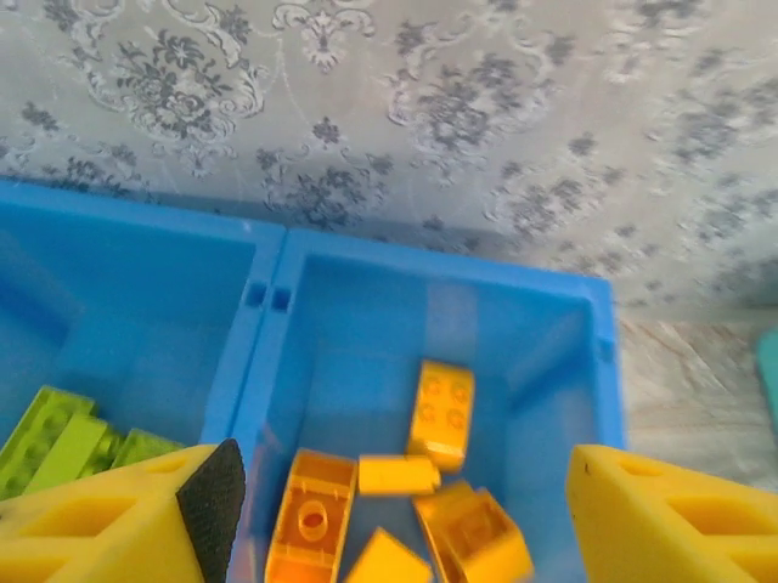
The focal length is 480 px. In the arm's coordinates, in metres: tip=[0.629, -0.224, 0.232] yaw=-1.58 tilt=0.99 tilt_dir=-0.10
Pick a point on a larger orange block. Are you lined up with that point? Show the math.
Larger orange block: pixel (309, 535)
Where the gripper would land if lowered straight down: (356, 537)
Gap right in the image ≈ -0.024 m
Gap up in the image ≈ -0.002 m
Image right, in the arm's axes = (cos(yaw), sin(yaw)) = (cos(-1.58), sin(-1.58)) = (-0.009, -1.000)
Image up, in the arm's axes = (-sin(yaw), cos(yaw)) = (1.000, -0.009)
Move = gap right · image right + gap up · image up = -0.024 · (-0.009, -1.000) + (-0.002) · (1.000, -0.009) = (-0.002, 0.024) m
New position = tip + move = (0.629, -0.224) + (-0.002, 0.024) = (0.627, -0.200) m
Distance to move = √((-0.002)² + 0.024²) = 0.024 m
Lined up (within 0.02 m)? 0.024 ≥ 0.02, so no
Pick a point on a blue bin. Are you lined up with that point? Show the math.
Blue bin: pixel (360, 309)
Where the gripper would land if lowered straight down: (356, 537)
Gap right in the image ≈ -0.006 m
Gap up in the image ≈ 0.103 m
Image right, in the arm's axes = (cos(yaw), sin(yaw)) = (cos(-1.58), sin(-1.58)) = (-0.009, -1.000)
Image up, in the arm's axes = (-sin(yaw), cos(yaw)) = (1.000, -0.009)
Move = gap right · image right + gap up · image up = -0.006 · (-0.009, -1.000) + 0.103 · (1.000, -0.009) = (0.103, 0.005) m
New position = tip + move = (0.629, -0.224) + (0.103, 0.005) = (0.732, -0.219) m
Distance to move = √(0.103² + 0.005²) = 0.103 m
Lined up (within 0.02 m)? 0.103 ≥ 0.02, so no
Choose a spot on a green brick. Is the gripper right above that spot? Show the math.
Green brick: pixel (44, 422)
Where the gripper would land if lowered straight down: (356, 537)
Gap right in the image ≈ -0.172 m
Gap up in the image ≈ 0.052 m
Image right, in the arm's axes = (cos(yaw), sin(yaw)) = (cos(-1.58), sin(-1.58)) = (-0.009, -1.000)
Image up, in the arm's axes = (-sin(yaw), cos(yaw)) = (1.000, -0.009)
Move = gap right · image right + gap up · image up = -0.172 · (-0.009, -1.000) + 0.052 · (1.000, -0.009) = (0.054, 0.172) m
New position = tip + move = (0.629, -0.224) + (0.054, 0.172) = (0.683, -0.052) m
Distance to move = √(0.054² + 0.172²) = 0.180 m
Lined up (within 0.02 m)? 0.180 ≥ 0.02, so no
